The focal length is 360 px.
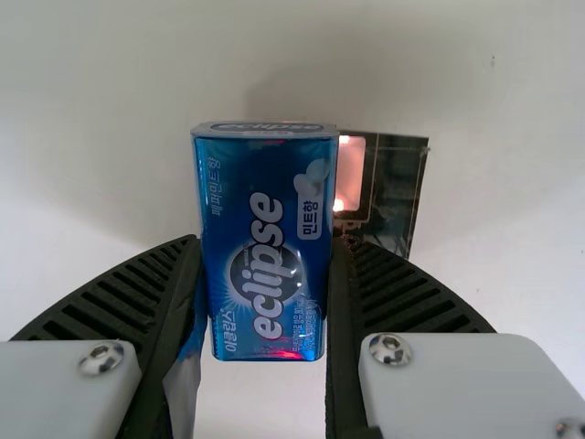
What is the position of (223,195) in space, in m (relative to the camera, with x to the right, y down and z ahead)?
(-0.019, -0.005, 0.097)

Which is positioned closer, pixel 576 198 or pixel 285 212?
pixel 285 212

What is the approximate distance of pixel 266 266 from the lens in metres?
0.106

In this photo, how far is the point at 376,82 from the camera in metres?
0.113

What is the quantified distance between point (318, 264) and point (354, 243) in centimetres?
1.7

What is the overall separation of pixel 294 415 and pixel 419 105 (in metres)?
0.143

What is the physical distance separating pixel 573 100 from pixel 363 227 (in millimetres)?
78

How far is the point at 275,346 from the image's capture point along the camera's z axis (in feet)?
0.381

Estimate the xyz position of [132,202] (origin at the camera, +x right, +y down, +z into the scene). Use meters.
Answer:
(-0.058, -0.004, 0.130)

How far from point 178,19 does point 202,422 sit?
0.169 metres

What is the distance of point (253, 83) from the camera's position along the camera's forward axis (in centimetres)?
11.4

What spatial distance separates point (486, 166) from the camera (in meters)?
0.121

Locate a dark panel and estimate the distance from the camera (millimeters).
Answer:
(392, 192), 125 millimeters

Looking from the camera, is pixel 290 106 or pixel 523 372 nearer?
pixel 523 372

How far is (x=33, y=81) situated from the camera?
11.6cm

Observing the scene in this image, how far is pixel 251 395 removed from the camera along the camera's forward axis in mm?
161

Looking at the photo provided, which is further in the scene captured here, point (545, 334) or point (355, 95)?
point (545, 334)

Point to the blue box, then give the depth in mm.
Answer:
[266, 311], 111 mm

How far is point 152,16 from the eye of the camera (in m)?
0.108
